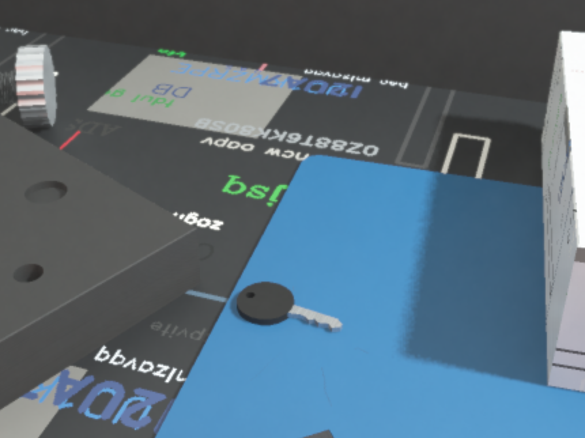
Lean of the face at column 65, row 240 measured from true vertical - 90 degrees
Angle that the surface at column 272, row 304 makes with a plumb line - 90 degrees
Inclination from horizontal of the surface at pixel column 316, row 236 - 0 degrees
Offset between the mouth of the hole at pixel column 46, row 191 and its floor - 0.4cm
